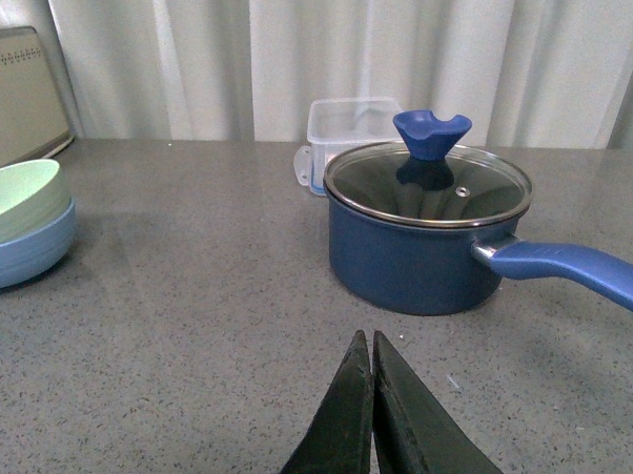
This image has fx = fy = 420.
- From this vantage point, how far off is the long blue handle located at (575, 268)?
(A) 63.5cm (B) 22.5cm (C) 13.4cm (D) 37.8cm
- B
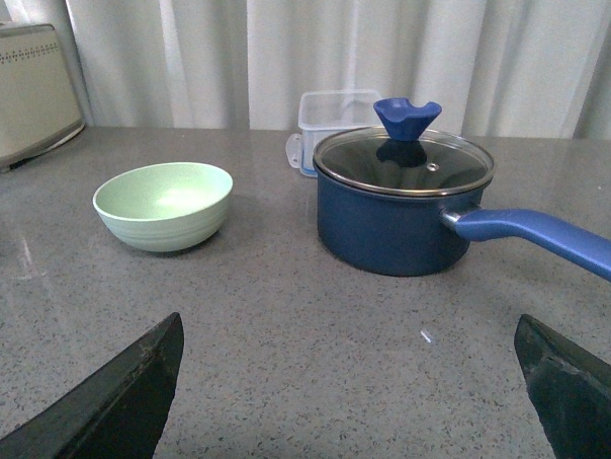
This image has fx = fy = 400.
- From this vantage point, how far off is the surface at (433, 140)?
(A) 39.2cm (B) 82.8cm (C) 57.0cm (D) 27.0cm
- A
